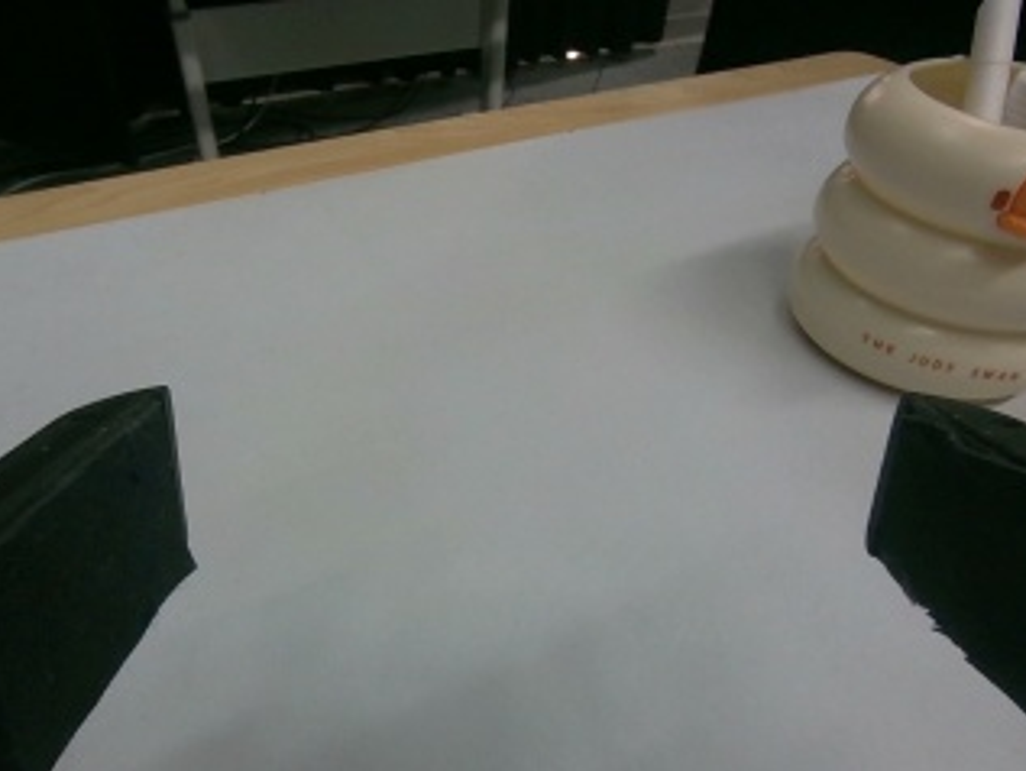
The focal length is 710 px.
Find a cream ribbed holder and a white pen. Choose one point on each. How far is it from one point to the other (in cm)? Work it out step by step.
Cream ribbed holder: at (982, 218), depth ≈ 21.4 cm
White pen: at (1001, 46), depth ≈ 24.8 cm
Offset across the image ≈ 7.6 cm
Depth offset = 24.8 - 21.4 = 3.4 cm
Total distance = sqrt(offset across the image^2 + depth offset^2) = sqrt(7.6^2 + 3.4^2) = 8.3 cm
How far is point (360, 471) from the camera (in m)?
0.233
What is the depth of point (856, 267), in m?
0.250
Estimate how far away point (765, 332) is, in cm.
29.5
